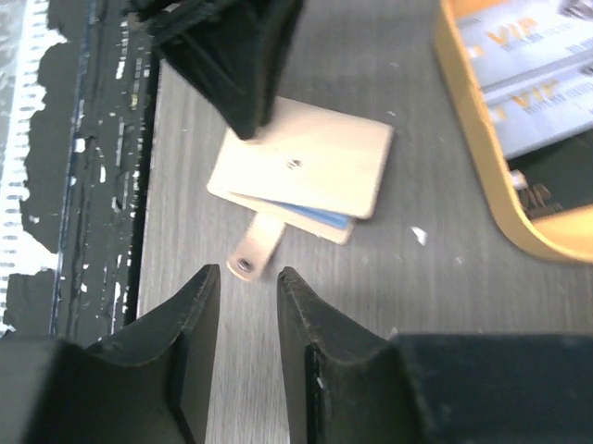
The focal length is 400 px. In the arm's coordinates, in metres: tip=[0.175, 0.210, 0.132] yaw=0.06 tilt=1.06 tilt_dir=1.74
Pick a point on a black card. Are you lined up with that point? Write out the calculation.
Black card: at (586, 170)
Where the gripper would land, going straight down: (285, 285)
Gap right in the picture ≈ 0.177 m
Gap up in the picture ≈ 0.062 m
Picture right, in the arm's axes = (cos(yaw), sin(yaw)) = (cos(0.06), sin(0.06)) = (0.998, 0.060)
Picture up, in the arm's axes = (-sin(yaw), cos(yaw)) = (-0.060, 0.998)
Move = gap right * picture right + gap up * picture up = 0.177 * (0.998, 0.060) + 0.062 * (-0.060, 0.998) = (0.173, 0.072) m
Goal = tip + move = (0.175, 0.210) + (0.173, 0.072) = (0.348, 0.282) m
Length of the move = sqrt(0.173^2 + 0.072^2) = 0.187 m
Lined up (within 0.02 m)? 0.187 >= 0.02, so no
